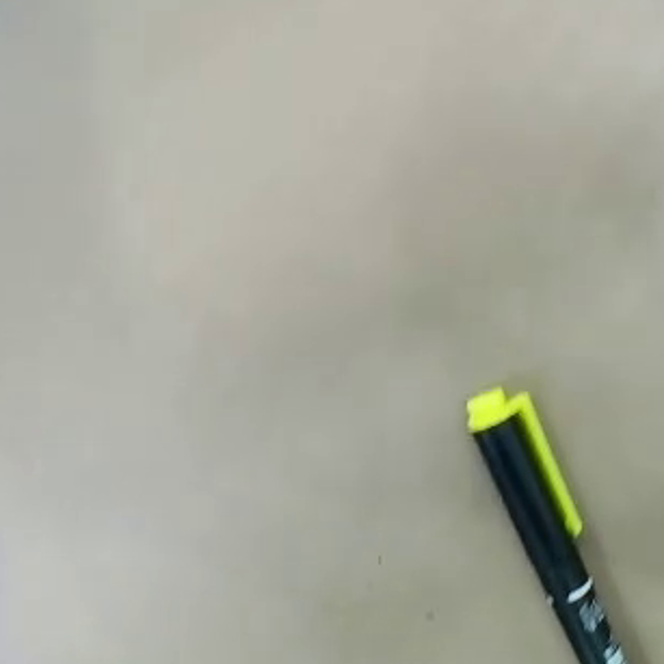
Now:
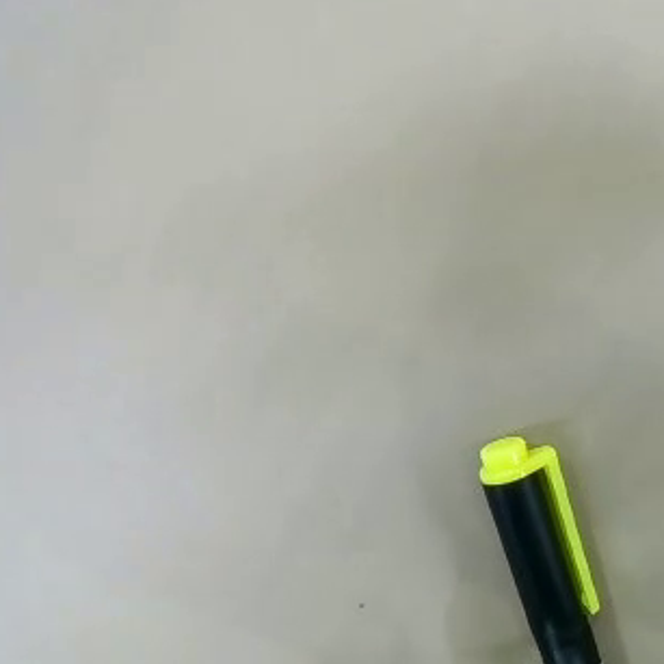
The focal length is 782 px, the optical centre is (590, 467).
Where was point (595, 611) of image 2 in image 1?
[579, 531]
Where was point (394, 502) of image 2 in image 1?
[400, 462]
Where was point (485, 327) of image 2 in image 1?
[459, 303]
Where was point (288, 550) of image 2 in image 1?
[312, 519]
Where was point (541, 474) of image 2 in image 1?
[518, 418]
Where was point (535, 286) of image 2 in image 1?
[496, 265]
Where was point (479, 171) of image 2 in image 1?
[440, 178]
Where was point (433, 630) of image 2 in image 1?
[444, 572]
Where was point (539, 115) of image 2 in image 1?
[483, 127]
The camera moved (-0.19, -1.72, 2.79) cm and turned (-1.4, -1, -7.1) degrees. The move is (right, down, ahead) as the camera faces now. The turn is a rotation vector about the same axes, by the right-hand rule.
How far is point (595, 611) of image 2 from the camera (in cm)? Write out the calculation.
Match in image 1: (579, 531)
Lens distortion: small
With the camera's turn undone = (579, 531) rotated by (1.4, 1, 7.1) degrees = (586, 511)
Parallax in y = 511 - 611 = -100 px
Pixels from centre = 511 - 467 = 44 px
Depth = (focal length * move down - pixels from centre * move ahead) / parallax = (782 * (-1.72) - 44 * 2.79) / (-100) = (-1345.04 - 122.76) / (-100) = -1467.8 / (-100) = 14.7 cm
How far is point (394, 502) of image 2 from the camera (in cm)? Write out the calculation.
Match in image 1: (400, 462)
Lens distortion: small
With the camera's turn undone = (400, 462) rotated by (1.4, 1, 7.1) degrees = (417, 420)
Parallax in y = 420 - 502 = -82 px
Pixels from centre = 420 - 467 = -47 px
Depth = (focal length * move down - pixels from centre * move ahead) / parallax = (782 * (-1.72) - (-47) * 2.79) / (-82) = (-1345.04 - (-131.13)) / (-82) = -1213.91 / (-82) = 14.8 cm
